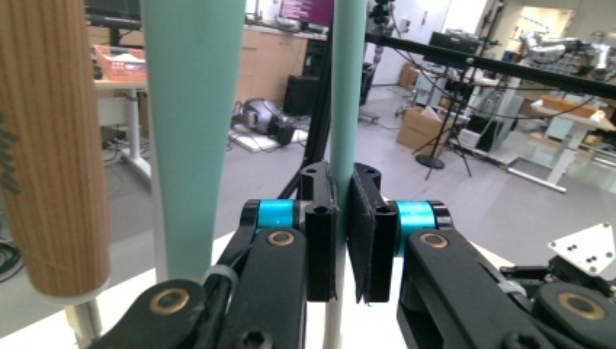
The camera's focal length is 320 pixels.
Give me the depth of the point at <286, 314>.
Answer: That's 0.05 m.
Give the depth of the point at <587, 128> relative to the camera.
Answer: Estimated at 2.80 m.
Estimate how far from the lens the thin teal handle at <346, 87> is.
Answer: I'd say 0.09 m.
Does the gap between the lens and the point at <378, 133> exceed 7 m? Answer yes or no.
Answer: no
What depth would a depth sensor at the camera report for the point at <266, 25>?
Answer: 3.10 m.
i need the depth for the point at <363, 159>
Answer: About 2.75 m from the camera.
